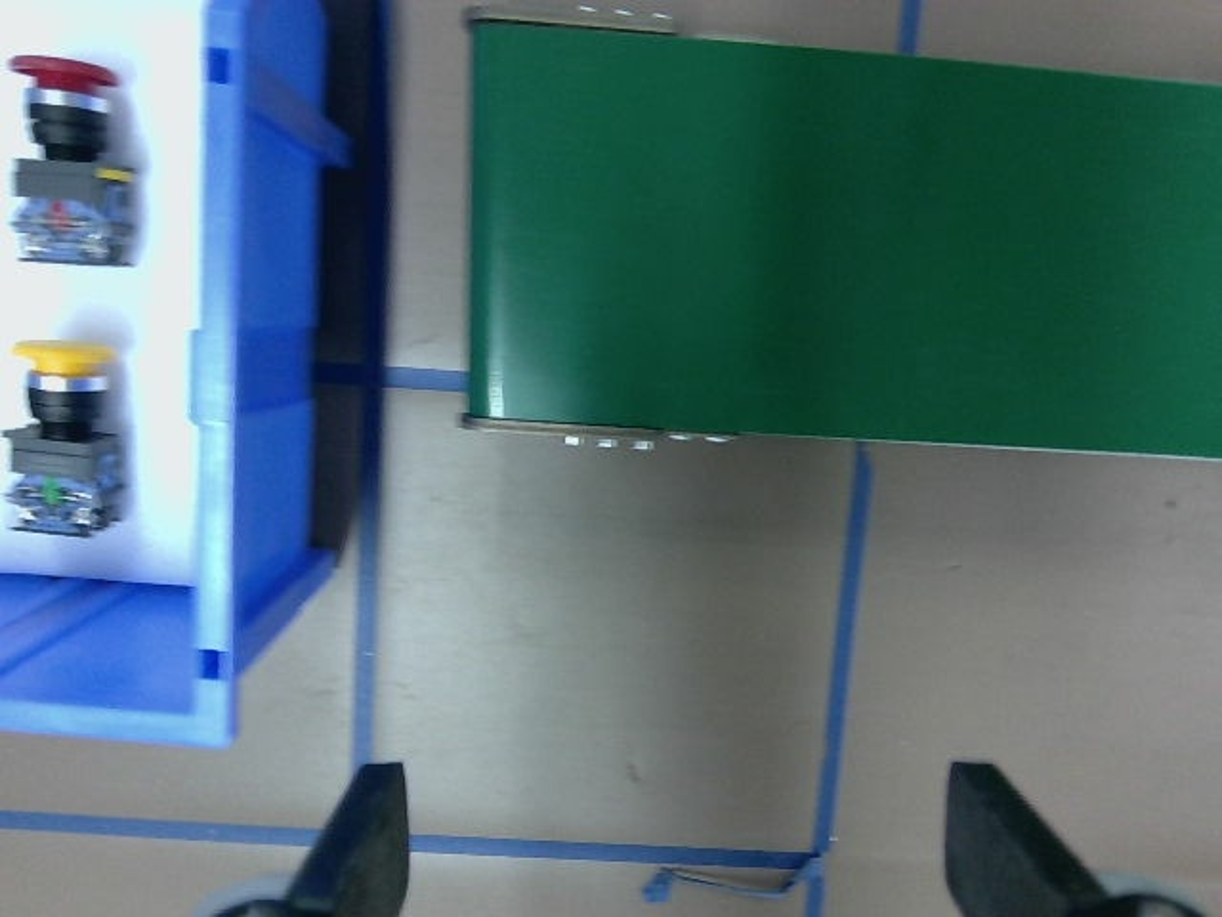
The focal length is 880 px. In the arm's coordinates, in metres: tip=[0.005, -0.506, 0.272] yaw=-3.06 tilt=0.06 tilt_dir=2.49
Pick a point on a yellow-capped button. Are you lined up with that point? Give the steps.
Yellow-capped button: at (58, 358)
Where the gripper would land: (617, 497)
Gap right in the picture ≈ -0.236 m
Gap up in the picture ≈ 0.072 m
Picture right, in the arm's axes = (cos(yaw), sin(yaw)) = (cos(-3.06), sin(-3.06)) = (-0.997, -0.082)
Picture up, in the arm's axes = (-sin(yaw), cos(yaw)) = (0.082, -0.997)
Move = gap right · picture right + gap up · picture up = -0.236 · (-0.997, -0.082) + 0.072 · (0.082, -0.997) = (0.241, -0.052) m
Target = tip + move = (0.005, -0.506) + (0.241, -0.052) = (0.246, -0.558) m
Distance to move = √(0.241² + (-0.052)²) = 0.247 m
Lined up (within 0.02 m)? 0.247 ≥ 0.02, so no
